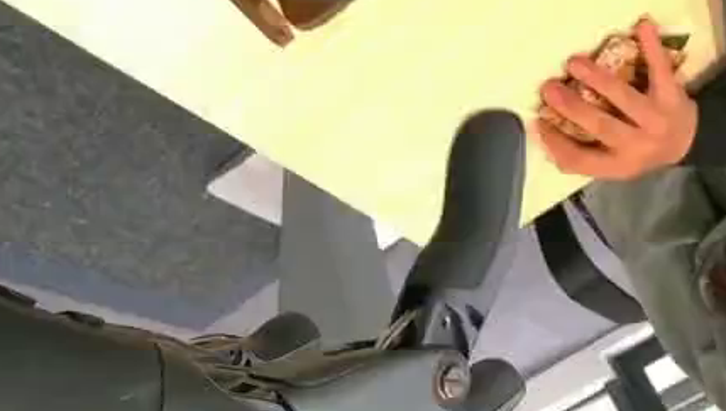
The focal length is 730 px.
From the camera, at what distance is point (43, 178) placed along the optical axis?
1.434m

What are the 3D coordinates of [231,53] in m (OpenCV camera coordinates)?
(-0.068, -0.079, 0.380)

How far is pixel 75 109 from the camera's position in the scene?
132.8 cm

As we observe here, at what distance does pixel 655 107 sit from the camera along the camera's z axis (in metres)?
0.475

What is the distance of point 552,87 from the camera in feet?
1.567

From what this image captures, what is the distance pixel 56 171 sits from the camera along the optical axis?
1.429m

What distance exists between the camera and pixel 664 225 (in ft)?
2.569

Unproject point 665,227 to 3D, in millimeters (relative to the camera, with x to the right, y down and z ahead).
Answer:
(330, 24, 783)

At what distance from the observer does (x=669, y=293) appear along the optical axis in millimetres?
786

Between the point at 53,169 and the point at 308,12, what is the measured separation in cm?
135.9

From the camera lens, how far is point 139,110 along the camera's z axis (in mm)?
1379

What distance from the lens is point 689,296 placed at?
766 mm

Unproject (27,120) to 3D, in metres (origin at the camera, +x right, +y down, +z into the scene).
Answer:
(-0.594, -0.150, 1.317)
